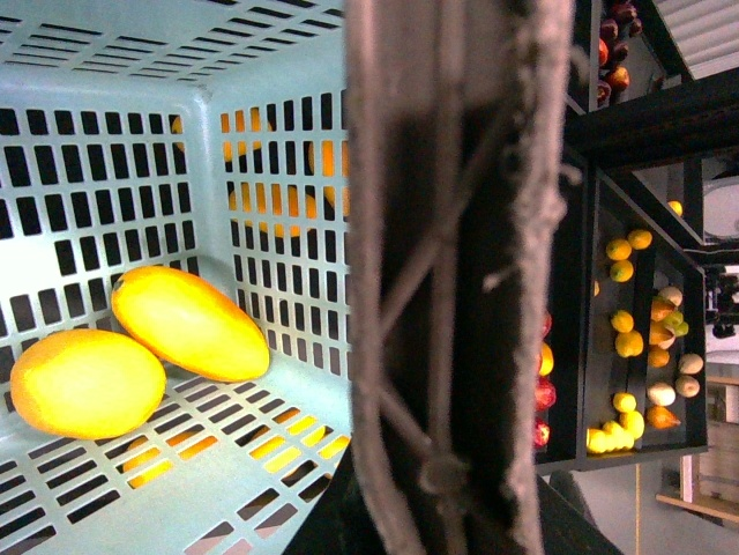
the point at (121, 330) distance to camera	145 mm
